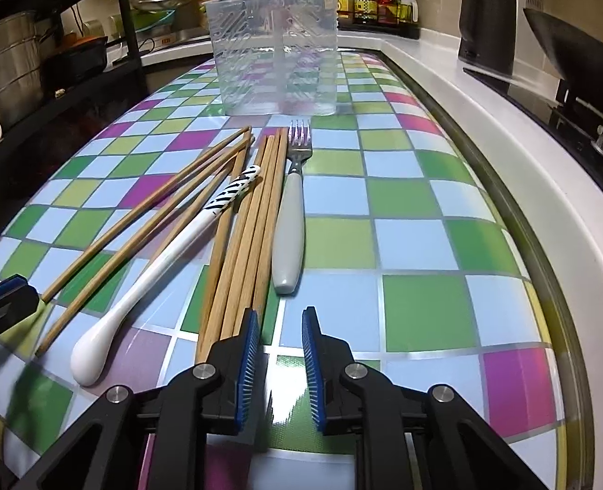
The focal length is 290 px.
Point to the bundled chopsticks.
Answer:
(251, 227)

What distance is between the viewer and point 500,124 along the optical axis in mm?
196

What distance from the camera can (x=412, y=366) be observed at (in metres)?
0.117

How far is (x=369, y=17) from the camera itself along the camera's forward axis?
0.906 metres

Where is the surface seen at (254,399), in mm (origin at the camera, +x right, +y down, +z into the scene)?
(-19, 67, 110)

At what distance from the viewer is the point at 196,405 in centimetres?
6.3

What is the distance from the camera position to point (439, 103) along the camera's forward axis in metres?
0.326

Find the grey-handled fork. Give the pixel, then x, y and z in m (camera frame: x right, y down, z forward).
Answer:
(291,218), at (-0.006, -0.016, 0.174)

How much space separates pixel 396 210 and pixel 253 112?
23.1 centimetres

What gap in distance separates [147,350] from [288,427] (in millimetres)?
79

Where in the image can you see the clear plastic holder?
(275,54)

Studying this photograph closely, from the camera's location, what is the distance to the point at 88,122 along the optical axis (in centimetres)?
65.5

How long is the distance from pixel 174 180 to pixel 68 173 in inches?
7.04

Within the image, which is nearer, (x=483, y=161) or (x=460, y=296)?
(x=460, y=296)

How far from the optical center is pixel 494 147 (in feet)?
0.670

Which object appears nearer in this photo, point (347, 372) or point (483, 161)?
point (347, 372)

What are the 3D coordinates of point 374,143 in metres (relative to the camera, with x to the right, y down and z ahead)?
(0.072, -0.099, 0.262)

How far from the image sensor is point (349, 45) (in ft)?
2.309

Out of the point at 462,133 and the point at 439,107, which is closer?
the point at 462,133

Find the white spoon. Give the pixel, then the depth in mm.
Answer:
[167, 260], 152 mm

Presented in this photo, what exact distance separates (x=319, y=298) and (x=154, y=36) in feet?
4.875
